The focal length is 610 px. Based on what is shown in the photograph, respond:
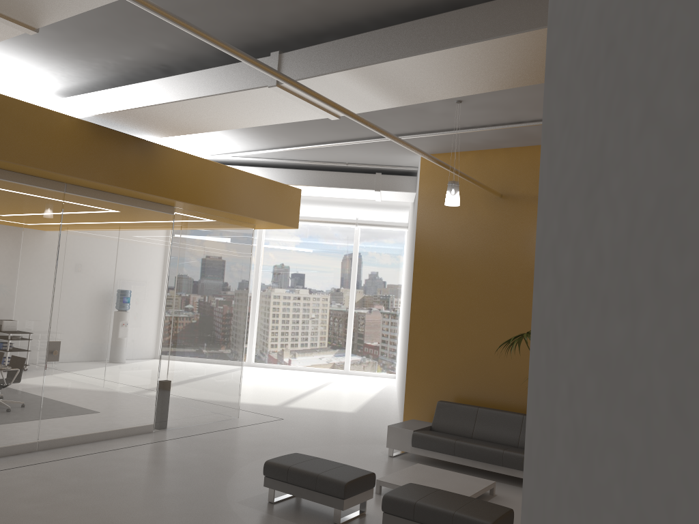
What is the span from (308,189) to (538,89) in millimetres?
5514

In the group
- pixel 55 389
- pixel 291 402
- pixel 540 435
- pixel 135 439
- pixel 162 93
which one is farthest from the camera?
pixel 291 402

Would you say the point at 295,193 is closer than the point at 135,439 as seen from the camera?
No

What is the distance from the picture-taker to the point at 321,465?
605cm

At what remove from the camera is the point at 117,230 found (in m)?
8.16

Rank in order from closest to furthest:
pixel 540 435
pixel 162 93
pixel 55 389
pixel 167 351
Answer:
pixel 540 435 < pixel 162 93 < pixel 55 389 < pixel 167 351

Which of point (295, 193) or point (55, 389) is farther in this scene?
point (295, 193)

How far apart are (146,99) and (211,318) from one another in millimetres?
4002

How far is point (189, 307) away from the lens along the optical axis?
9220 millimetres

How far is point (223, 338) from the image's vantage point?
32.2 ft

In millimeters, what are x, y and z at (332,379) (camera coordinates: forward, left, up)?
(16254, 467, -3143)

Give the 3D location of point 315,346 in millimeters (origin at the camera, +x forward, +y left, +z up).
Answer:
(17611, 1003, -2472)

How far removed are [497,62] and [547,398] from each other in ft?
13.4

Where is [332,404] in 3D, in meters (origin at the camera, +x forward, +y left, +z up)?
(12.24, 0.35, -2.88)

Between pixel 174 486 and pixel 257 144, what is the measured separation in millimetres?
5463

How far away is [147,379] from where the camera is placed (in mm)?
8624

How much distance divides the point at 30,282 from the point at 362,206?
912cm

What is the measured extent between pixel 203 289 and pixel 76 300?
2.11m

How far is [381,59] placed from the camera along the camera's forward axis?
195 inches

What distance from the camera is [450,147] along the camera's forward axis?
9.11 m

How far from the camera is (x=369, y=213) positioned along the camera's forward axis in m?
16.3

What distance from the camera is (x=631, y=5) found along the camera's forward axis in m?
0.95

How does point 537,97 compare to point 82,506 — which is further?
point 537,97
